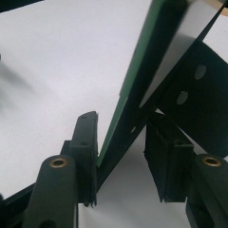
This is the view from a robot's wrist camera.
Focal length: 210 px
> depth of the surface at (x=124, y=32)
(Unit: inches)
Approximately 13.6 inches.
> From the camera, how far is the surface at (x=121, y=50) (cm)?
I'd estimate 31.0 centimetres.
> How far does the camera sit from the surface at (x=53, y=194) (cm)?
Roughly 5.4 centimetres from the viewpoint.
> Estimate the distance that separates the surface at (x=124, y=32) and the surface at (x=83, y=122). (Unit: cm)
I get 29.2 centimetres.
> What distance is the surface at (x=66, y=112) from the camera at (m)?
It's roughly 0.222 metres from the lens.
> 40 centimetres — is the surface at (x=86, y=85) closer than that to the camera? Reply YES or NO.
YES
